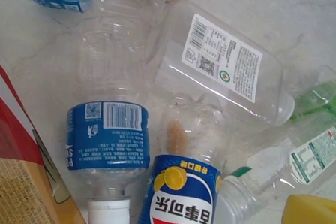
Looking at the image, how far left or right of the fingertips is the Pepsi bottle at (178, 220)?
3.2 cm to the right to line up with the Pepsi bottle at (178, 220).

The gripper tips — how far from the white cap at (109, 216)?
11.9 cm from the fingertips.

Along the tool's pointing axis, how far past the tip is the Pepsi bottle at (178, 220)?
About 8.0 cm.

